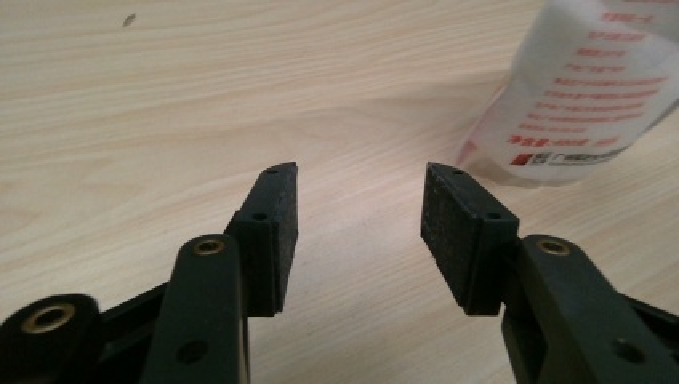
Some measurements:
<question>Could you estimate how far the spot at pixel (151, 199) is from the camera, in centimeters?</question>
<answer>15.7</answer>
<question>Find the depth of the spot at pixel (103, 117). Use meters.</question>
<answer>0.180</answer>
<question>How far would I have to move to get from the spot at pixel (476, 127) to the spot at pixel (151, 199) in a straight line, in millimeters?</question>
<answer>150</answer>
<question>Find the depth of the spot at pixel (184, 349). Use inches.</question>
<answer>2.0</answer>
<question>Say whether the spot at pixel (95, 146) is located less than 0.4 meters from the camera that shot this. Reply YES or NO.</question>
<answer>YES.</answer>
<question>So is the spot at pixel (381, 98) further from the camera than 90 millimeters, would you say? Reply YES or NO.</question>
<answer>YES.</answer>
